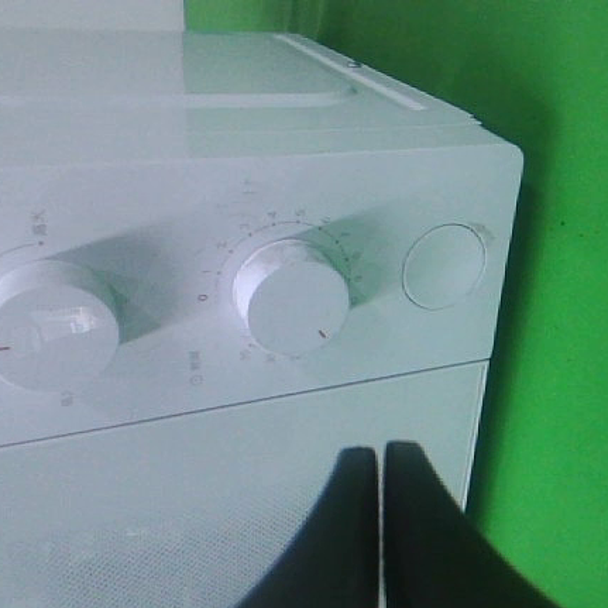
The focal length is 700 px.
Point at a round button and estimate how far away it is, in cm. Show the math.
Location: (445, 263)
Edges: (410, 300), (475, 234)
Span in pixels = sqrt((475 - 410)^2 + (300 - 234)^2) = 93 px
Actual span: about 3.4 cm
Distance = focal length * actual span / span in pixels = 700 * 3.4 / 93 = 25.6 cm
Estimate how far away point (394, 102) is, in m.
0.297
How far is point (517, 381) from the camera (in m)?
0.295
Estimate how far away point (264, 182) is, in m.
0.222
